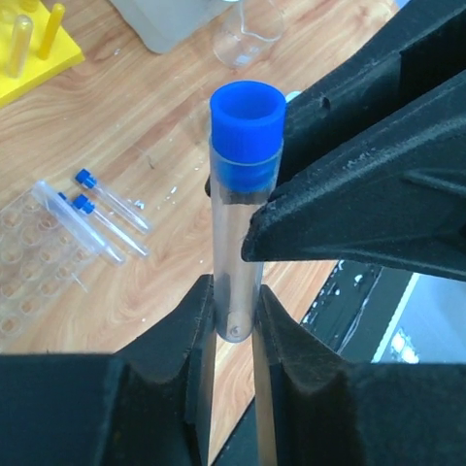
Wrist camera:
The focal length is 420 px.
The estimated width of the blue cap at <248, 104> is 0.5 inches.
